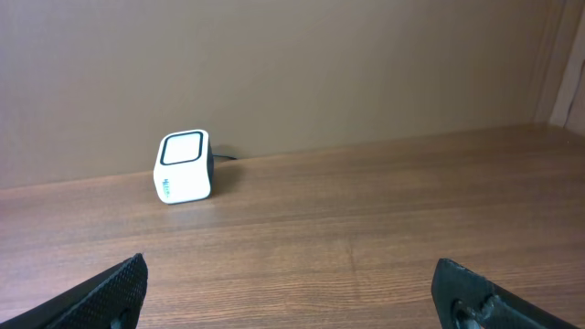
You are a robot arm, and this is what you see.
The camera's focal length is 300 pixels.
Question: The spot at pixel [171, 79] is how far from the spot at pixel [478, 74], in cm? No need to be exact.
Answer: 59 cm

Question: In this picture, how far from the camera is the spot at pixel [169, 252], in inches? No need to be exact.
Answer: 15 in

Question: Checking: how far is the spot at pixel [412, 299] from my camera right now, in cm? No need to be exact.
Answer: 29 cm

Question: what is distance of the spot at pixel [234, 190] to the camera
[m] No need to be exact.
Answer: 0.52 m

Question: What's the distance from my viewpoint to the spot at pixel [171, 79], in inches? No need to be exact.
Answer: 22 in

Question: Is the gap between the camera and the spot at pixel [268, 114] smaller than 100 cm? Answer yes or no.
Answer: Yes

